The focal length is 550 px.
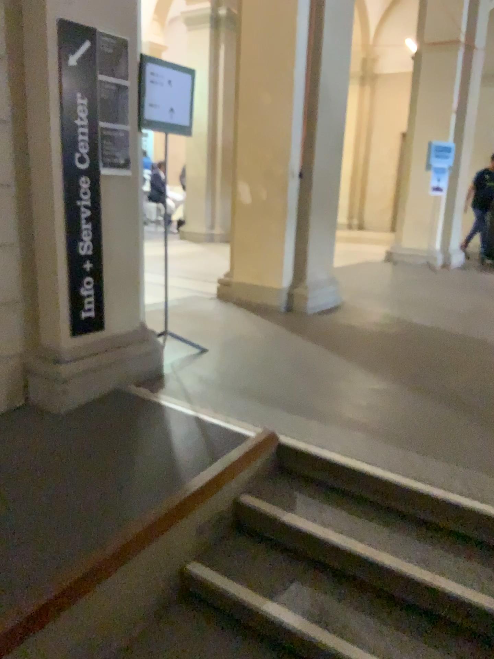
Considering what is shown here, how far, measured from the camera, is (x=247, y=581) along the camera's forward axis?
6.63ft

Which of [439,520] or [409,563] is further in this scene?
[439,520]

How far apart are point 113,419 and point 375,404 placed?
1.40 m

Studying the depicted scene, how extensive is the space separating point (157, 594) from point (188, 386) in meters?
1.31

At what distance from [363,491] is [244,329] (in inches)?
88.0

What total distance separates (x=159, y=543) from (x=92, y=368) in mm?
1230

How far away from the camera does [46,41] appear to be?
2496mm

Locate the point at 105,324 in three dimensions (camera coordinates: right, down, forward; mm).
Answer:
(-794, -18, 3090)

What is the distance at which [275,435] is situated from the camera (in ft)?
8.42

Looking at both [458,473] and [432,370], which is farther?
[432,370]

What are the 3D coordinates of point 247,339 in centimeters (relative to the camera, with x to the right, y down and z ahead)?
(-1, 9, 412)

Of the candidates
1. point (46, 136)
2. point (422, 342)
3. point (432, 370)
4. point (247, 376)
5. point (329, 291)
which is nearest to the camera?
point (46, 136)

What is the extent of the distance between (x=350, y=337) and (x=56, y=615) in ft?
10.3

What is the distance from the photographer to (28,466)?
2365 millimetres

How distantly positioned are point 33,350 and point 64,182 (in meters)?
0.87

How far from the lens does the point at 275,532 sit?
2234 millimetres

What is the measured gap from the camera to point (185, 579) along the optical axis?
209 cm

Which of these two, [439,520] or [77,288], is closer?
[439,520]

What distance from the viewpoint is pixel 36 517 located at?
2.05 metres

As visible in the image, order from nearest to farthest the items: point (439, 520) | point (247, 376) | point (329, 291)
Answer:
point (439, 520) → point (247, 376) → point (329, 291)

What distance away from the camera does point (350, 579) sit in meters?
2.06

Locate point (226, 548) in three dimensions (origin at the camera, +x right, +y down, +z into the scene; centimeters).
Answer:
(-9, 88, 222)

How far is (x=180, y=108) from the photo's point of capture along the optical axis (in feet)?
11.2
